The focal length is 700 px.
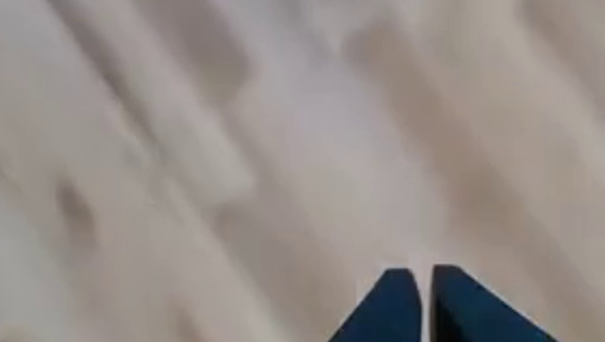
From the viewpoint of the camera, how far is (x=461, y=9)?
0.394m

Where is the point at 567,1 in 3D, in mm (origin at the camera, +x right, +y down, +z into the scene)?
(147, -94, 378)

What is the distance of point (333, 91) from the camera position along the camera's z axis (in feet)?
1.361

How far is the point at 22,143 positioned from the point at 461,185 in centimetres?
28.3

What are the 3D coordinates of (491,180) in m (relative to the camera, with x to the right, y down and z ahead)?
(0.108, 0.006, 0.392)

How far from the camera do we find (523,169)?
15.25 inches

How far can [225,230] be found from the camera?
435 millimetres

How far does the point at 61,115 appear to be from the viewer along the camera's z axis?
1.518ft

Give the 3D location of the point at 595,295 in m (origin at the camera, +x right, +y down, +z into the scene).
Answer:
(0.163, 0.069, 0.379)

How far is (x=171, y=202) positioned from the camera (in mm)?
444

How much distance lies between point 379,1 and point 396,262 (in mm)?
152

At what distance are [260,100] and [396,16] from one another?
9.5 centimetres

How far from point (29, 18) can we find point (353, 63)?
0.709 feet

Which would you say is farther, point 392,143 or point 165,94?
point 165,94

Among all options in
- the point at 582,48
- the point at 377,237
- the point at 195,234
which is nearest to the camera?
the point at 582,48

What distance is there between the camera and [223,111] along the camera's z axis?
43.3 cm

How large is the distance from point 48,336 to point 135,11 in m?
0.218

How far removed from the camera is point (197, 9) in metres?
0.436

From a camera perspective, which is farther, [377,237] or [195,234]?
[195,234]

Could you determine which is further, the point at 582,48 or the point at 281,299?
the point at 281,299

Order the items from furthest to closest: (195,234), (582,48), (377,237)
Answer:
1. (195,234)
2. (377,237)
3. (582,48)

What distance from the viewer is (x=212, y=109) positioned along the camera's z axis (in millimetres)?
435

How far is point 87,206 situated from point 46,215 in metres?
0.030
